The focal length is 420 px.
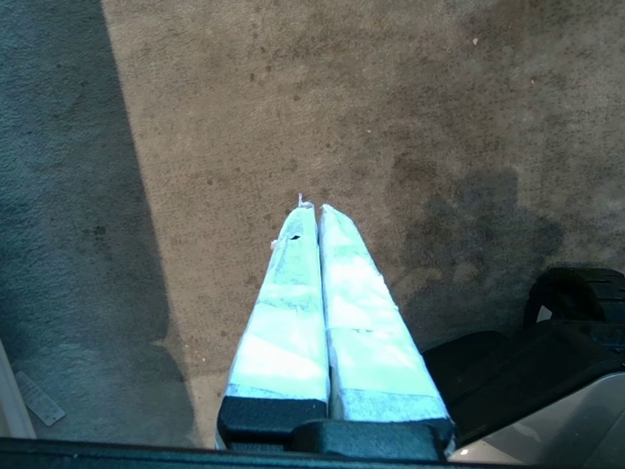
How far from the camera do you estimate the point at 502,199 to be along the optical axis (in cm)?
52.4

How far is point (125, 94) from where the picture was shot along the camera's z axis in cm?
46.9

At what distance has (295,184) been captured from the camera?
0.51 m

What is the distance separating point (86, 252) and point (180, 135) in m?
0.20

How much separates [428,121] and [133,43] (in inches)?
13.43

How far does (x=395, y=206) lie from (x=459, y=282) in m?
0.13

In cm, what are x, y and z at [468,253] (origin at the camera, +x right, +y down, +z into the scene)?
(19.2, 2.4, 54.2)

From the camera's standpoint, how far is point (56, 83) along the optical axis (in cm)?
46.2

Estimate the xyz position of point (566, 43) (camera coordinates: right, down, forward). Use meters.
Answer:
(0.271, -0.204, 0.479)

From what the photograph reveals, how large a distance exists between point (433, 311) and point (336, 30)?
0.36 m

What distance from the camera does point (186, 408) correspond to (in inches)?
23.11

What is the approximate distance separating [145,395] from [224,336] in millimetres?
150

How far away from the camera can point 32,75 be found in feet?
1.50

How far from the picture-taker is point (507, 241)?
1.770 ft

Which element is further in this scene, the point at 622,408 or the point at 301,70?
the point at 301,70

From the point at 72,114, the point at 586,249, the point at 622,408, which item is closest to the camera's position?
the point at 622,408

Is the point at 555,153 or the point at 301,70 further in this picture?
the point at 555,153

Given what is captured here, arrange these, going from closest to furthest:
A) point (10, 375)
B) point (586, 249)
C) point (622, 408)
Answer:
1. point (622, 408)
2. point (10, 375)
3. point (586, 249)

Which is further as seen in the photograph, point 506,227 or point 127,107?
point 506,227

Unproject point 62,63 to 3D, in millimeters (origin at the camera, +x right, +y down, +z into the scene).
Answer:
(-283, -194, 457)

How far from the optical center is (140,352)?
1.837ft

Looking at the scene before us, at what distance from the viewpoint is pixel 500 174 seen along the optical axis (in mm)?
516

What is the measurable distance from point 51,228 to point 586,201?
0.66 meters
